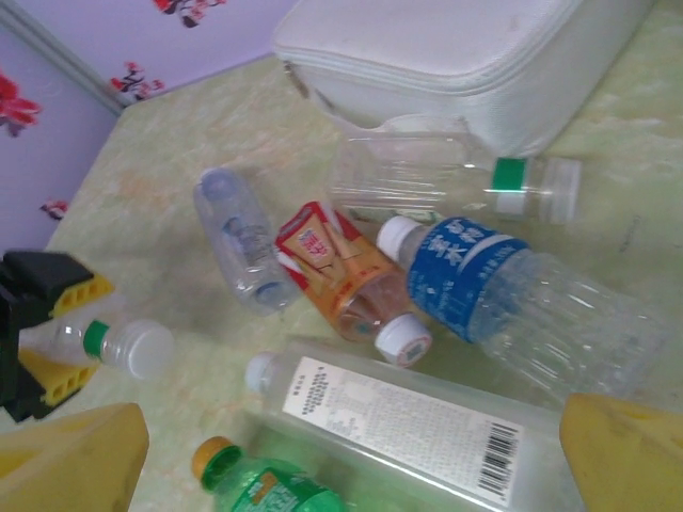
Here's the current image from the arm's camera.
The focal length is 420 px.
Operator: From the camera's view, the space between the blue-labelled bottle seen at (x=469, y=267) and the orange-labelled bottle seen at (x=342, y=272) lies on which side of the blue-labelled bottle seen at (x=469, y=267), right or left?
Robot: Left.
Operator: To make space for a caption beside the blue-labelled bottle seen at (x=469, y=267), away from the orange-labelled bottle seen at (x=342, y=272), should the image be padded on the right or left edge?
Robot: Right.
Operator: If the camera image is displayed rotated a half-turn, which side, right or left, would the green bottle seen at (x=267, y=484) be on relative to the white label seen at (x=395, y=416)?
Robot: Right.
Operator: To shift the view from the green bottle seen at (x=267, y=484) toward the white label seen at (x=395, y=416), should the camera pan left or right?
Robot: Right.
